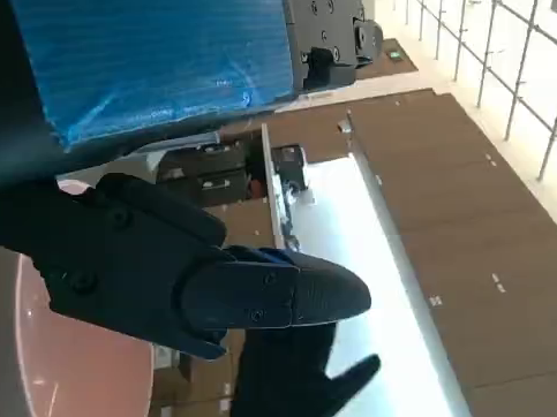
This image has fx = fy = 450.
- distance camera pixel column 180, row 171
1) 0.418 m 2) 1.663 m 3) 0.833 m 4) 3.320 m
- 4
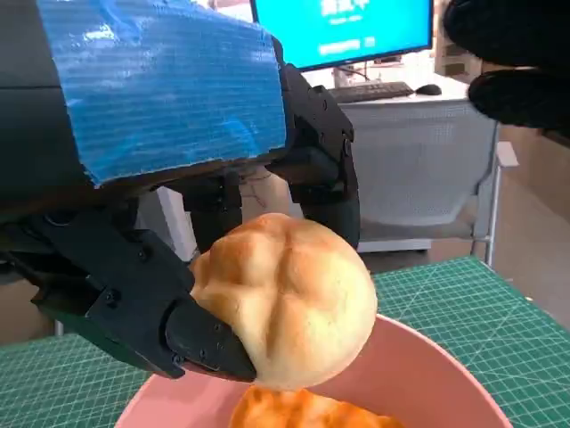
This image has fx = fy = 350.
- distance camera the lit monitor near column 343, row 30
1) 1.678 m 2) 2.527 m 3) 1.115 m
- 3
